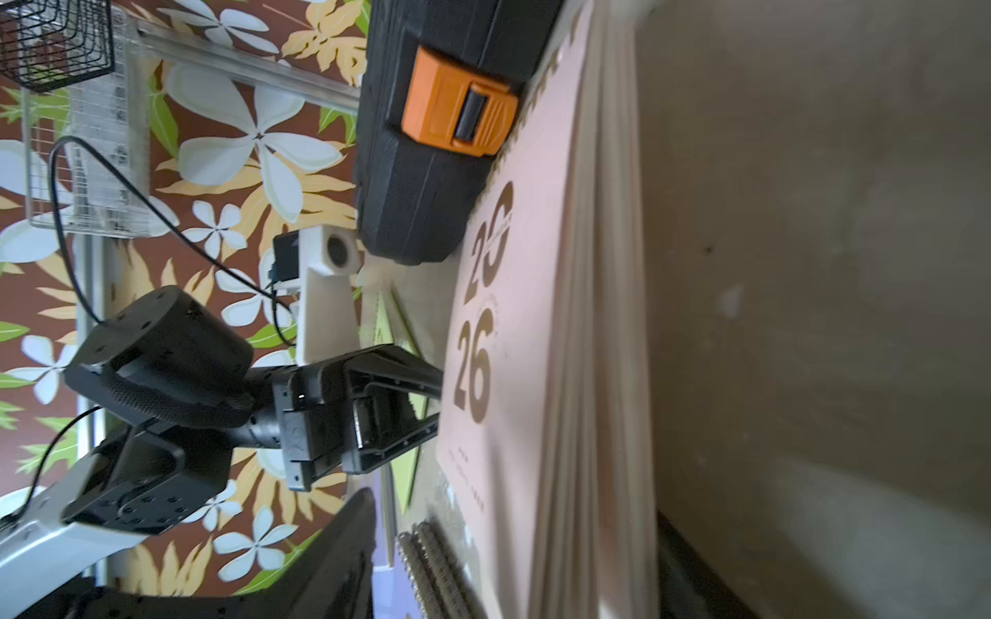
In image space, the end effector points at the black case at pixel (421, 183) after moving up.
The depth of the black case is 20.4 cm.
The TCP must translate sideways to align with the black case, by 4.4 cm to the left.
